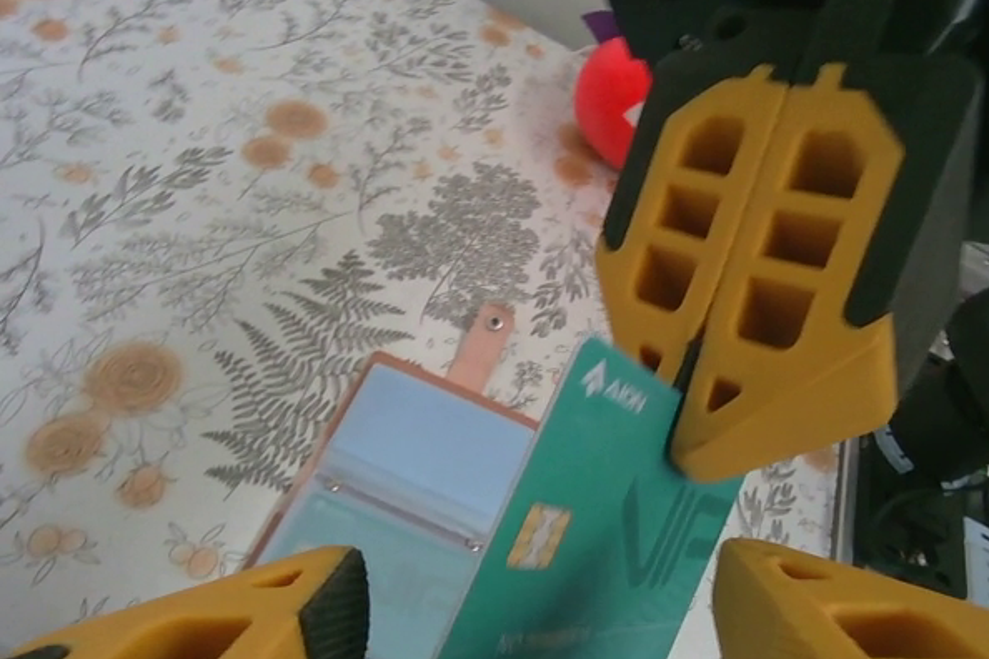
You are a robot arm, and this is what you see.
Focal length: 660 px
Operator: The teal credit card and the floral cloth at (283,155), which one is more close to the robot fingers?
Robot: The teal credit card
